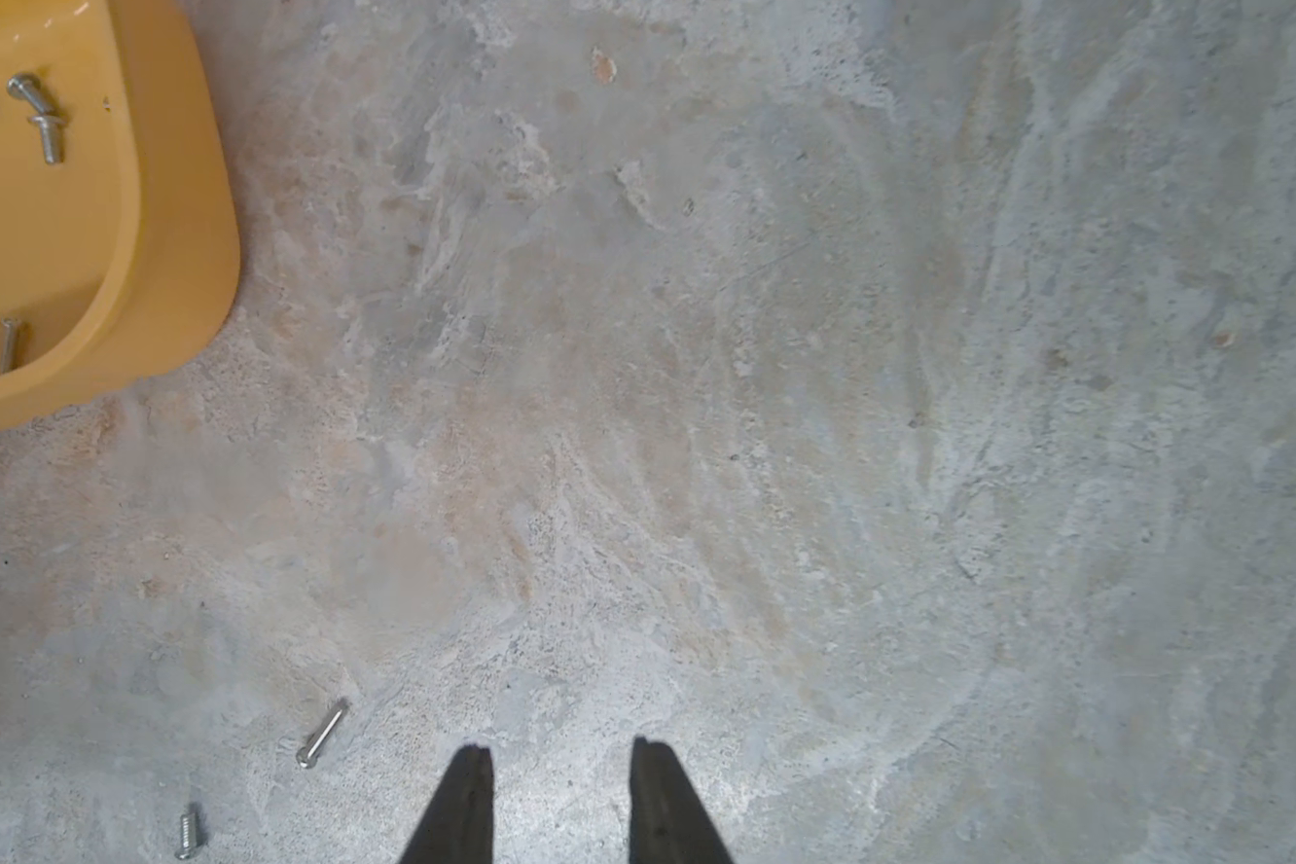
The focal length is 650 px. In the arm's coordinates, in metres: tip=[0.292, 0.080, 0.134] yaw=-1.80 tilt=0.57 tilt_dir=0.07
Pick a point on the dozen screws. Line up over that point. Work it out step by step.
Dozen screws: at (51, 136)
Spot straight below the gripper: (634, 591)
Gap right in the picture ≈ -0.225 m
Gap up in the picture ≈ 0.155 m
Picture right, in the arm's axes = (cos(yaw), sin(yaw)) = (cos(-1.80), sin(-1.80)) = (-0.227, -0.974)
Picture up, in the arm's axes = (-sin(yaw), cos(yaw)) = (0.974, -0.227)
Move = gap right × picture right + gap up × picture up = -0.225 × (-0.227, -0.974) + 0.155 × (0.974, -0.227) = (0.202, 0.184) m
Goal = tip + move = (0.292, 0.080) + (0.202, 0.184) = (0.494, 0.264) m
Length of the move = √(0.202² + 0.184²) = 0.273 m
Already lined up (within 0.02 m)? 0.273 ≥ 0.02, so no
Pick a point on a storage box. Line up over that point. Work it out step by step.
Storage box: at (179, 268)
Spot straight below the gripper: (634, 591)
Gap right in the picture ≈ -0.137 m
Gap up in the picture ≈ 0.094 m
Picture right, in the arm's axes = (cos(yaw), sin(yaw)) = (cos(-1.80), sin(-1.80)) = (-0.227, -0.974)
Picture up, in the arm's axes = (-sin(yaw), cos(yaw)) = (0.974, -0.227)
Move = gap right × picture right + gap up × picture up = -0.137 × (-0.227, -0.974) + 0.094 × (0.974, -0.227) = (0.123, 0.112) m
Goal = tip + move = (0.292, 0.080) + (0.123, 0.112) = (0.415, 0.192) m
Length of the move = √(0.123² + 0.112²) = 0.166 m
Already lined up (within 0.02 m)? 0.166 ≥ 0.02, so no
